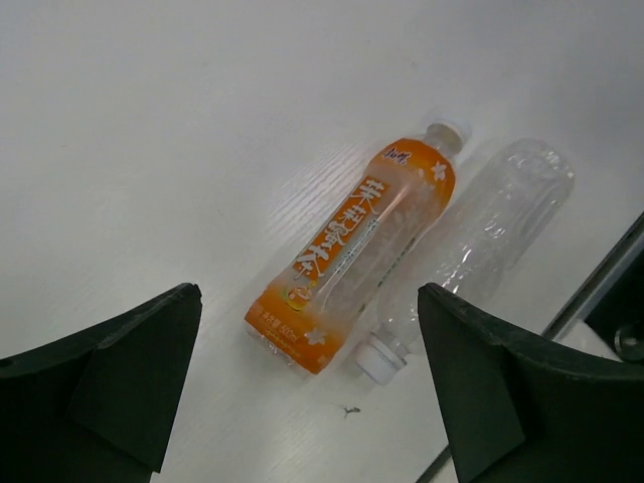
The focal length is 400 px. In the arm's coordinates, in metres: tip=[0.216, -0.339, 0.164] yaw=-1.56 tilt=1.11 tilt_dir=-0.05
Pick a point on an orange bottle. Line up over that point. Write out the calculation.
Orange bottle: pixel (307, 311)
Spot straight below the gripper: (295, 305)
Error right in the image ~ 0.007 m
Error up in the image ~ -0.004 m
Image right, in the arm's axes = (cos(yaw), sin(yaw)) = (cos(-1.56), sin(-1.56)) = (0.011, -1.000)
Image up, in the arm's axes = (-sin(yaw), cos(yaw)) = (1.000, 0.011)
Move = error right * image right + error up * image up = 0.007 * (0.011, -1.000) + (-0.004) * (1.000, 0.011) = (-0.004, -0.007) m
Target = tip + move = (0.216, -0.339) + (-0.004, -0.007) = (0.212, -0.346) m
Length of the move = sqrt((-0.004)**2 + (-0.007)**2) = 0.008 m
Lined up already (within 0.02 m)? 0.008 < 0.02, so yes
